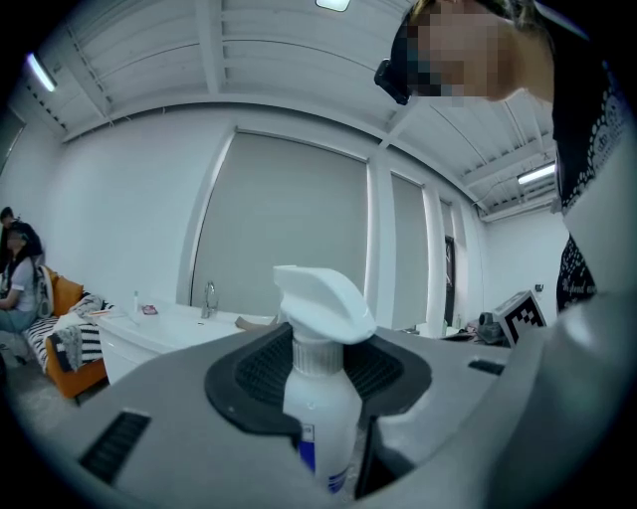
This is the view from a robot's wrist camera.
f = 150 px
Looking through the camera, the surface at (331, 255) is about 136.6 centimetres away.
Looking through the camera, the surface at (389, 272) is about 134.6 centimetres away.
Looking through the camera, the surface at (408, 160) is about 170.6 centimetres away.
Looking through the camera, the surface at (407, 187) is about 185.3 centimetres away.
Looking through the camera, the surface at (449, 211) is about 217.2 centimetres away.
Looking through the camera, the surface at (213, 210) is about 109.6 centimetres away.
